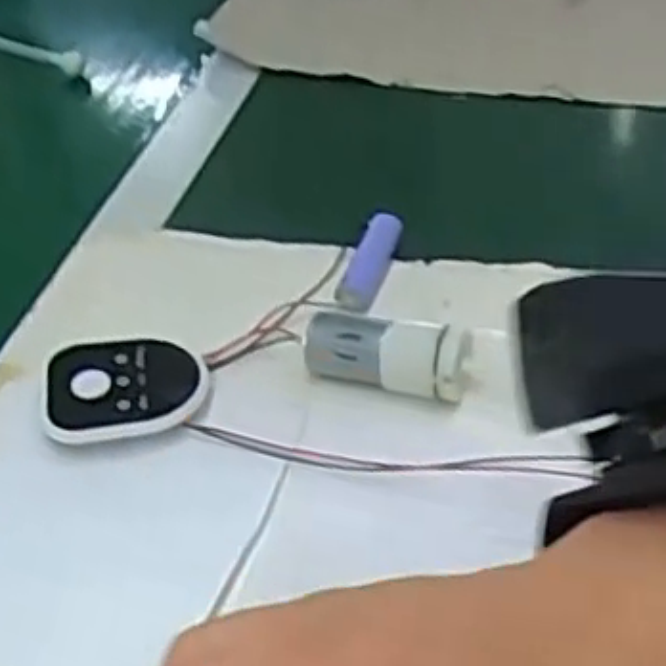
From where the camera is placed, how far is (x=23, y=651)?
32.9 cm

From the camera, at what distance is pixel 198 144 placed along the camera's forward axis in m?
0.656

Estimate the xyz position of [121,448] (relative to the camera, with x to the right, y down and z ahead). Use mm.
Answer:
(-72, 40, 389)

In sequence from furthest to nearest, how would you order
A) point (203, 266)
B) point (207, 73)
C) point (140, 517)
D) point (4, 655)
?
1. point (207, 73)
2. point (203, 266)
3. point (140, 517)
4. point (4, 655)

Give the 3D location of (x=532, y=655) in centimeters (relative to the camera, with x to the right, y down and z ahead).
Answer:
(3.7, 6.1, 20.6)

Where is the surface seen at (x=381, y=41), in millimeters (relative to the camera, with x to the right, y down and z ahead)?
(31, -184, 722)

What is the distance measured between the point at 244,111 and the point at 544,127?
0.550 feet

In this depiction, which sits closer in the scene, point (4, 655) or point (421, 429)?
point (4, 655)

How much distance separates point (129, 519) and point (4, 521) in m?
0.038

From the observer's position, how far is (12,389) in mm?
414

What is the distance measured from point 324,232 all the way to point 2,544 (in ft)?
1.179

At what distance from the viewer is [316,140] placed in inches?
24.94

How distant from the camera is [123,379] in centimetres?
40.7

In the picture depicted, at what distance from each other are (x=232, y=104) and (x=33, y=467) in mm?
308

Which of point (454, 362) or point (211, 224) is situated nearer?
point (454, 362)

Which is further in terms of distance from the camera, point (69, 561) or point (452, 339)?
point (452, 339)

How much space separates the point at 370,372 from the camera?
40.6 centimetres

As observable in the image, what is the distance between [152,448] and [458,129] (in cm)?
28.4

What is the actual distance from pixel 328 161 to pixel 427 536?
1.066ft

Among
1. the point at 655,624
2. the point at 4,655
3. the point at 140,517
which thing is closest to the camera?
the point at 655,624

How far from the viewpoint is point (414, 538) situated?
1.196 feet

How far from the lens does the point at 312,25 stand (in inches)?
27.72

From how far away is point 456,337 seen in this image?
0.397m
